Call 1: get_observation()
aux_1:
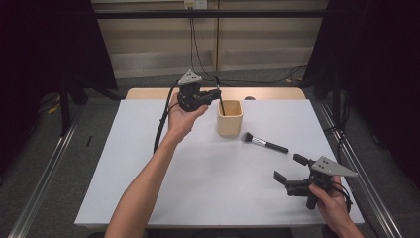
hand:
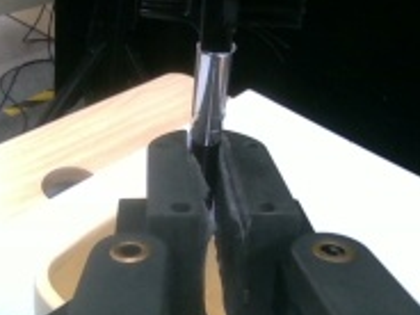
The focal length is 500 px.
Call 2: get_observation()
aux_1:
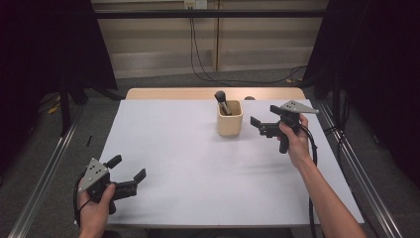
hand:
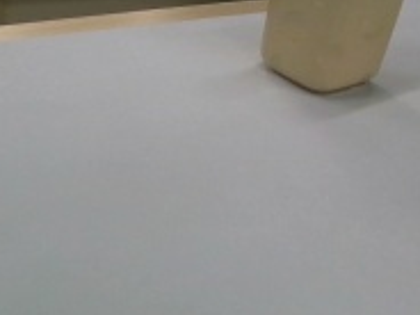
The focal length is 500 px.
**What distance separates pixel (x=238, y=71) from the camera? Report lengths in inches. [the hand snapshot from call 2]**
About 16.7 inches.

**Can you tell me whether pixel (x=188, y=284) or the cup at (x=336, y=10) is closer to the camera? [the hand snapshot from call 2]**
Pixel (x=188, y=284).

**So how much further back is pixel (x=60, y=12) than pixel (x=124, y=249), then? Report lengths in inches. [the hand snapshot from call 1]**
About 47.8 inches.

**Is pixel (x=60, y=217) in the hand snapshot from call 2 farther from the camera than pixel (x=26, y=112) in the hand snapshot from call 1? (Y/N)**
N.

